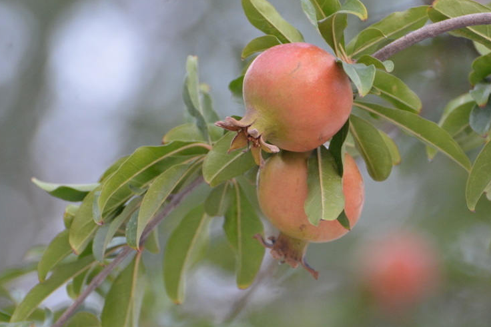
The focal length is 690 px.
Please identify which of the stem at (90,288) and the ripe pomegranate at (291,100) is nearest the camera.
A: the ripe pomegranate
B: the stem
A
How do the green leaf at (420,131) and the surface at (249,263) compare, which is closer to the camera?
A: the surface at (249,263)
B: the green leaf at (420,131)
B
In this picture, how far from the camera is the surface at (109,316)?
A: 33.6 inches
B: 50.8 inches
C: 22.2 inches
C
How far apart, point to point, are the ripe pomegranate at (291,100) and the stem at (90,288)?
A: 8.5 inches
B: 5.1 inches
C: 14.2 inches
A
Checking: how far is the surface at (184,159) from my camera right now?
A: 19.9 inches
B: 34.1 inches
A
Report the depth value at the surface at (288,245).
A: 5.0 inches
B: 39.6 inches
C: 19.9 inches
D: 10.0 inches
C
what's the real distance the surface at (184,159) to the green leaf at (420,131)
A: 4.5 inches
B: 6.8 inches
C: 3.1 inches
B
